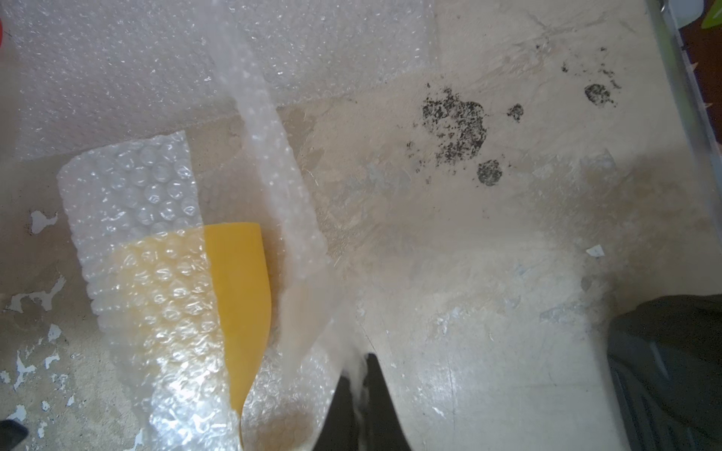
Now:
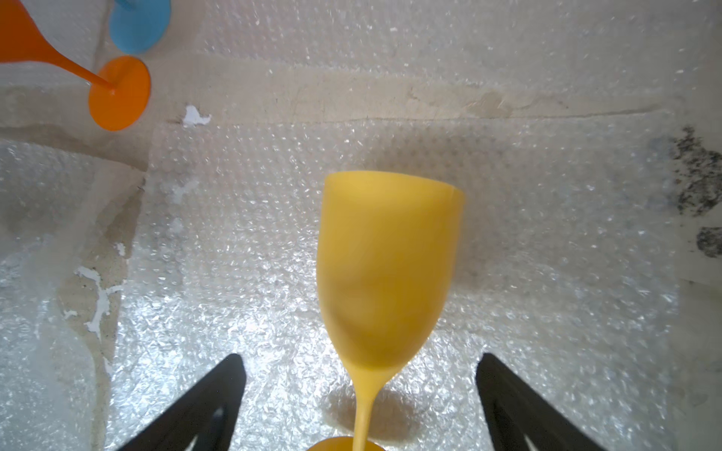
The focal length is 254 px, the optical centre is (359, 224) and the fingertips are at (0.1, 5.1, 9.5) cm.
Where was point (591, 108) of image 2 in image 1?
[374, 97]
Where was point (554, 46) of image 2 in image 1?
[329, 55]
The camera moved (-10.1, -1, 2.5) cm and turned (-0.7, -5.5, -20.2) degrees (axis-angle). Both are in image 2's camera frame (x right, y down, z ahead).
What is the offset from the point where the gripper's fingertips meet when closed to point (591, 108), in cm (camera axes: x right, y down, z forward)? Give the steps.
Match in image 1: (374, 97)
Lens distortion: small
With the camera's turn undone = (374, 97) rotated by (0.7, 5.5, 20.2) degrees = (443, 108)
Shift in x = 443 − 591 = -148 px
Pixels from centre = 443 − 359 = 84 px
Depth = (focal length × move right − pixels from centre × move ahead) ÷ shift = (254 × (-10.1) − 84 × 2.5) ÷ (-148) = (-2565.4 − 210) ÷ (-148) = -2775.4 ÷ (-148) = 18.8 cm
Right of the camera ≈ 17.3 cm
Down from the camera ≈ -8.0 cm
From the fingertips = (right, down, depth) − fingertips = (17.3, -8.0, 18.8) − (0.1, 5.1, 9.5) = (17.2, -13.1, 9.3) cm
Between the fingers? no
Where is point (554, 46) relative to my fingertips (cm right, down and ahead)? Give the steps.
Match in image 1: (329, 55)
Lens distortion: small
With the camera's turn undone = (329, 55) rotated by (0.7, 5.5, 20.2) degrees = (414, 54)
Shift in x = 414 − 554 = -140 px
Pixels from centre = 414 − 359 = 55 px
Depth = (focal length × move right − pixels from centre × move ahead) ÷ shift = (254 × (-10.1) − 55 × 2.5) ÷ (-140) = (-2565.4 − 137.5) ÷ (-140) = -2702.9 ÷ (-140) = 19.3 cm
Right of the camera ≈ 14.9 cm
Down from the camera ≈ -12.7 cm
From the fingertips = (right, down, depth) − fingertips = (14.9, -12.7, 19.3) − (0.1, 5.1, 9.5) = (14.8, -17.8, 9.8) cm
Between the fingers? no
